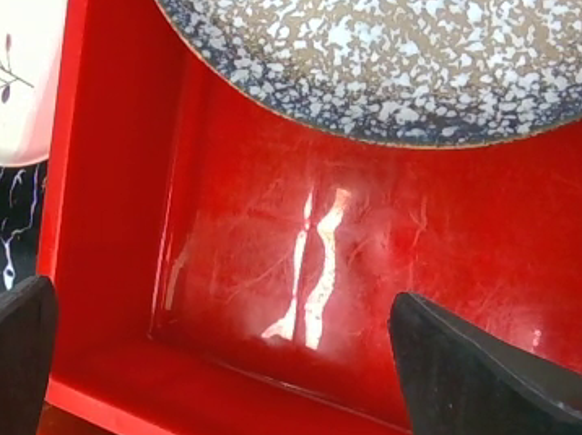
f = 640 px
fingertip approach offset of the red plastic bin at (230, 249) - 125 millimeters
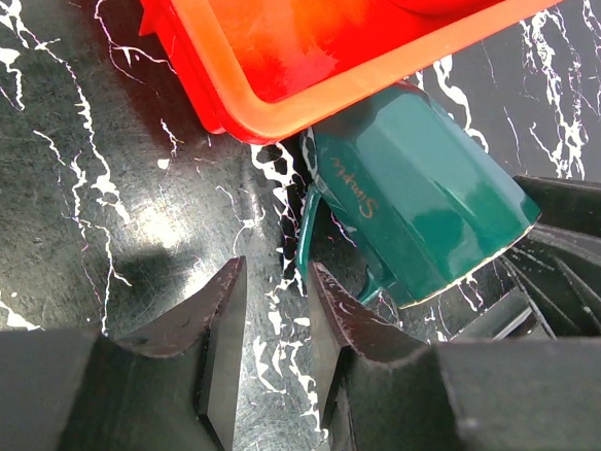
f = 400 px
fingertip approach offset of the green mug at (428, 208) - 44 millimeters
